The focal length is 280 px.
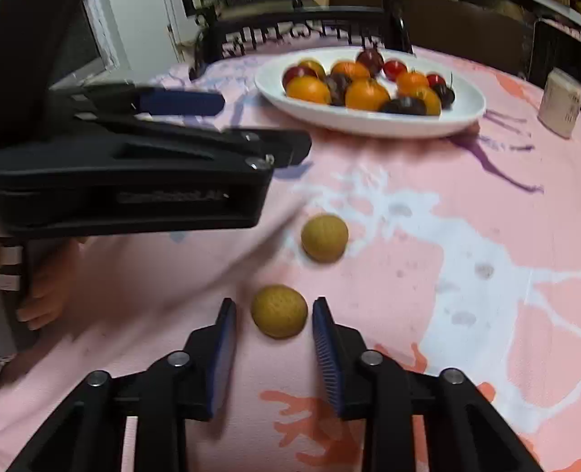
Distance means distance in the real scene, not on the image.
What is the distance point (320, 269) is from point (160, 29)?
4.845ft

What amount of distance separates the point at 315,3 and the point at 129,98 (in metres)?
1.194

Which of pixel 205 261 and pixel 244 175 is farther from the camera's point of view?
pixel 205 261

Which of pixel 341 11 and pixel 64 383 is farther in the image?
pixel 341 11

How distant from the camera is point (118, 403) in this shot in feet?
0.193

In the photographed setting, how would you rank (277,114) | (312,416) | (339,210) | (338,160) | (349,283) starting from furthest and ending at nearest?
(277,114) > (338,160) > (339,210) > (349,283) > (312,416)

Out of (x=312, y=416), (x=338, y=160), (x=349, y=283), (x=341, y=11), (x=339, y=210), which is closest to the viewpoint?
(x=312, y=416)

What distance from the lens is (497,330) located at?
109mm

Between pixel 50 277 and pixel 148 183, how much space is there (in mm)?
91

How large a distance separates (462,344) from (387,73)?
32.1cm

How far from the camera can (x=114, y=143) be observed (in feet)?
0.181

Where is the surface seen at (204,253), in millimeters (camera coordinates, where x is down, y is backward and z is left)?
(11, -161, 52)

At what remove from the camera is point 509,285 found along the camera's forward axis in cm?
12.4

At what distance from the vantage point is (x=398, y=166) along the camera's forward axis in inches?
7.72

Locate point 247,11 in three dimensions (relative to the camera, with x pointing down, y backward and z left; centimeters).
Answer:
(-111.2, -103.3, 19.5)

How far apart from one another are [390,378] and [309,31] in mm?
517

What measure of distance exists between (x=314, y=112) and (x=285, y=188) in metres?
0.066

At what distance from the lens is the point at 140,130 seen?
69 mm

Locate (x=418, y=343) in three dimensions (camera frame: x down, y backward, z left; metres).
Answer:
(0.050, -0.115, -0.061)

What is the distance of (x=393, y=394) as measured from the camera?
65 mm

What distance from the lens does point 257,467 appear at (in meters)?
0.083

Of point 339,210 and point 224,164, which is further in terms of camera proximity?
point 339,210

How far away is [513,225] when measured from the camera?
0.492 feet
